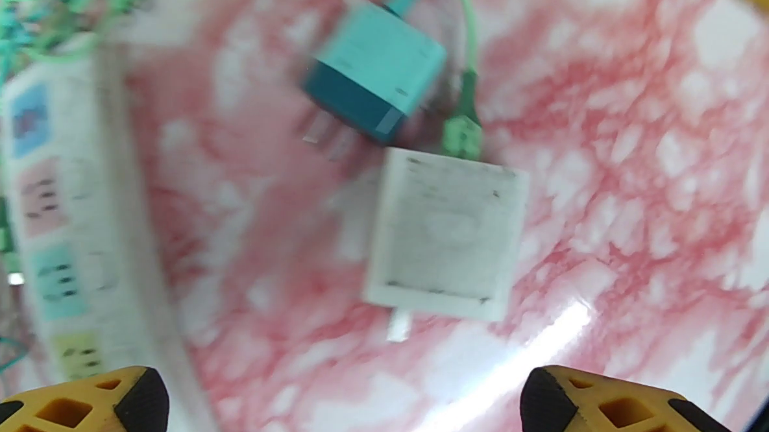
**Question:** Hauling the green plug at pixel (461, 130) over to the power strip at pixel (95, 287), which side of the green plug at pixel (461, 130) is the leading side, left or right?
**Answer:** Left.

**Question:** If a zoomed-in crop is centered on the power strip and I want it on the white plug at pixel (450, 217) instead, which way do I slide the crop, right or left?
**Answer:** Right.

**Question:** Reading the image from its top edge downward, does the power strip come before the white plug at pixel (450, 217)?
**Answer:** No.

